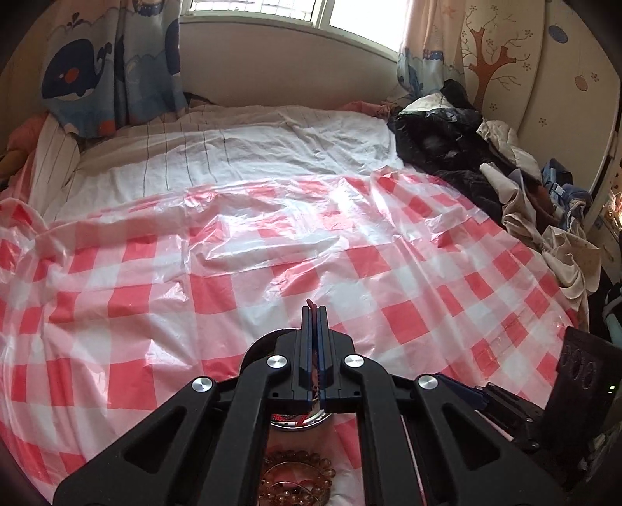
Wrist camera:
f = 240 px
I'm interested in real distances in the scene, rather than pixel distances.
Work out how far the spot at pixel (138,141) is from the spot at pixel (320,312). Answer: 697 mm
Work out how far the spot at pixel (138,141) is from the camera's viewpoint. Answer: 486 mm
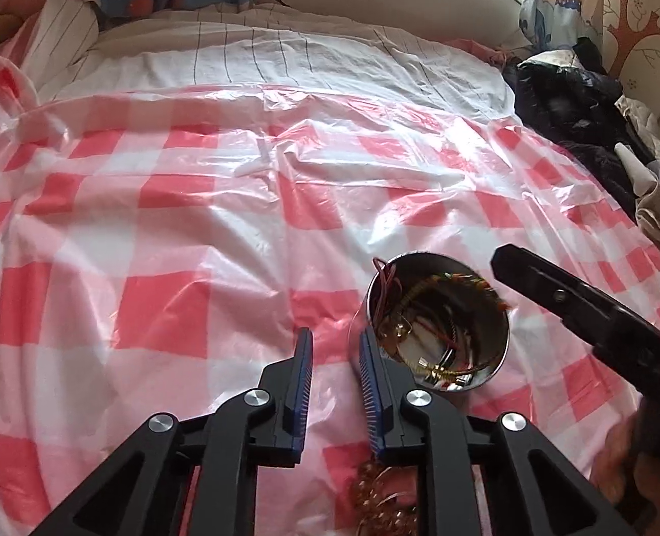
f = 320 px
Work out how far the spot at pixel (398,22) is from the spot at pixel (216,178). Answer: 958 mm
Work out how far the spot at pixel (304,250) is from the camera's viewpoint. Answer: 235 mm
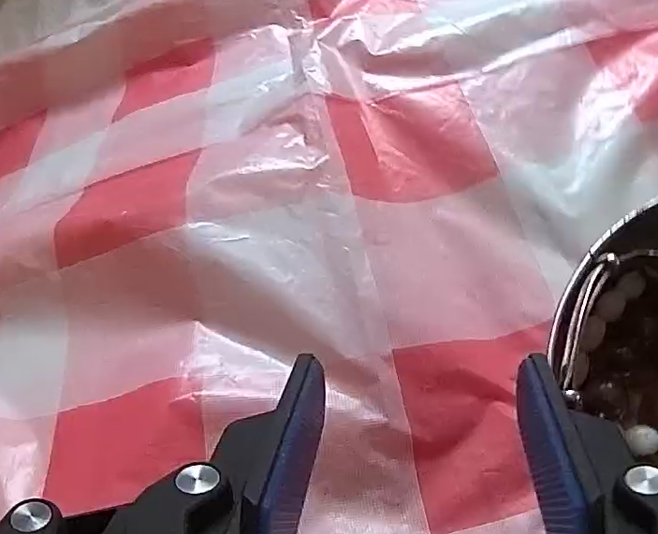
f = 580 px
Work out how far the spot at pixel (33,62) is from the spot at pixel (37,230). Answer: 173 mm
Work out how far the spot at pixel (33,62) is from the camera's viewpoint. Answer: 316 mm
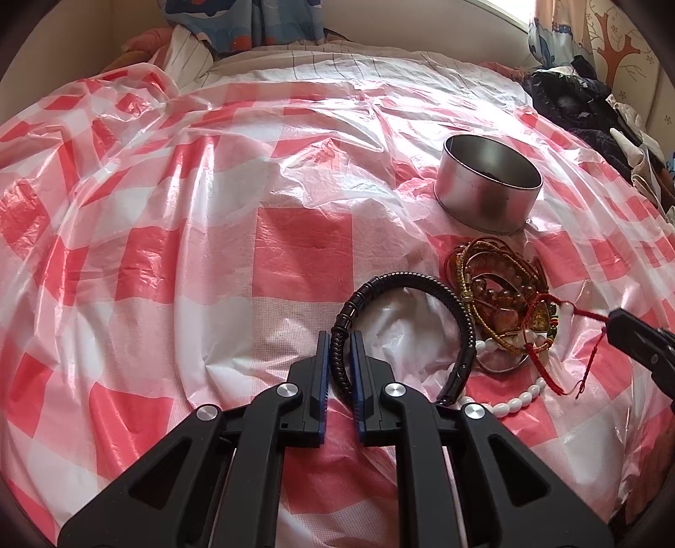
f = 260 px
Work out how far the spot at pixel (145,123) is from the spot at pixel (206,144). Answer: 256 mm
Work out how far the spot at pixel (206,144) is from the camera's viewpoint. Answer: 194 mm
